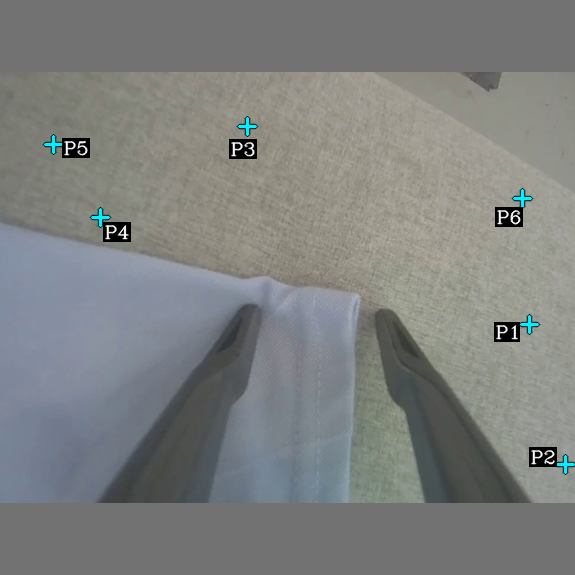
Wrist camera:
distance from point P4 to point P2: 19.7 centimetres.
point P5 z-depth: 9.5 centimetres.
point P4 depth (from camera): 10.0 centimetres.
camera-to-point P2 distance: 10.7 centimetres.
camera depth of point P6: 10.7 centimetres.
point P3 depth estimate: 9.9 centimetres.
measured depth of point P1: 10.6 centimetres.
